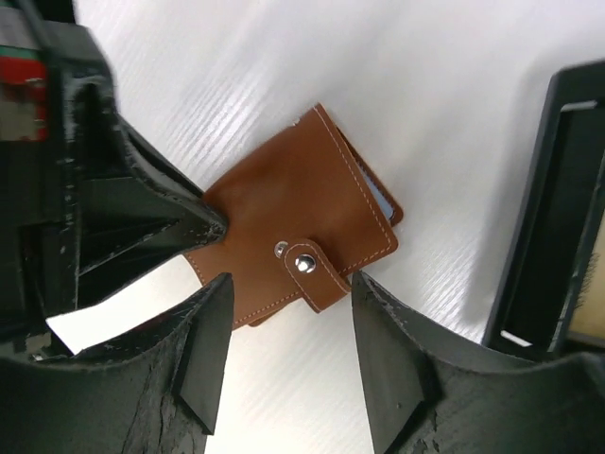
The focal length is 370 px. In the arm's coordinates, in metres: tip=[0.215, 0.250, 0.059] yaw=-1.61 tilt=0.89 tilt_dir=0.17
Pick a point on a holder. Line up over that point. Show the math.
Holder: pixel (293, 218)
Where the gripper would land: (309, 271)
Error right in the picture: about -0.010 m
Error up in the picture: about 0.026 m
Picture right, in the arm's axes = (cos(yaw), sin(yaw)) = (cos(-1.61), sin(-1.61)) = (-0.039, -0.999)
Picture up, in the arm's axes = (-sin(yaw), cos(yaw)) = (0.999, -0.039)
Move = error right * picture right + error up * picture up = -0.010 * (-0.039, -0.999) + 0.026 * (0.999, -0.039) = (0.026, 0.009) m
Target = tip + move = (0.215, 0.250) + (0.026, 0.009) = (0.241, 0.259) m
Distance to move = sqrt(0.026^2 + 0.009^2) = 0.028 m
Lined up to begin with (within 0.02 m)? 0.028 >= 0.02, so no
